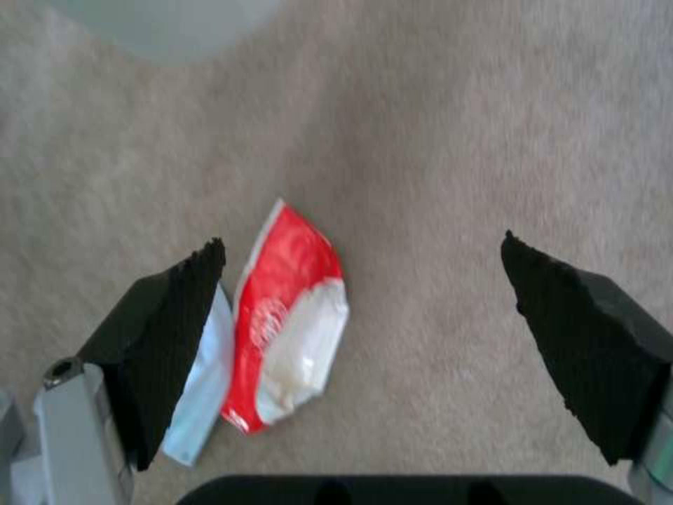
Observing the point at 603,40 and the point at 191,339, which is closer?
the point at 191,339

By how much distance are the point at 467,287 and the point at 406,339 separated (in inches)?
2.43

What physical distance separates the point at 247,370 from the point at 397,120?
0.727 ft

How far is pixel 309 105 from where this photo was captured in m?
0.36

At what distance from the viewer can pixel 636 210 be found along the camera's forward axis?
27.3 cm

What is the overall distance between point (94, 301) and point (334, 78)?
32.1 cm

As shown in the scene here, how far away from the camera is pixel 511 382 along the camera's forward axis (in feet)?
0.89

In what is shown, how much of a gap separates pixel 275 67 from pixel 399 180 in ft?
0.56

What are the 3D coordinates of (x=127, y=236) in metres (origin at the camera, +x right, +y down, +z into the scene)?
(-0.234, -0.014, 0.383)

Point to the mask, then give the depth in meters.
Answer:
[202,379], 0.290 meters

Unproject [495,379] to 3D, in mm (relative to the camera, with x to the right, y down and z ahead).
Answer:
(129, 76, 275)

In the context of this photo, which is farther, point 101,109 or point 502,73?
point 101,109

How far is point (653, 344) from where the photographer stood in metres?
0.07

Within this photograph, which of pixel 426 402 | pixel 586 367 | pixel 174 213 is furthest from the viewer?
pixel 174 213

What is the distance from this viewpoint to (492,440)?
0.27m

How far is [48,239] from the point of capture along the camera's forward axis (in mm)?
408

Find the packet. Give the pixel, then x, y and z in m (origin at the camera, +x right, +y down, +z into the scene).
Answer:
[291, 315], at (-0.038, 0.039, 0.286)

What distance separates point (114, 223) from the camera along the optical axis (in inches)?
15.35

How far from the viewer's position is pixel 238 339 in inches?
11.72
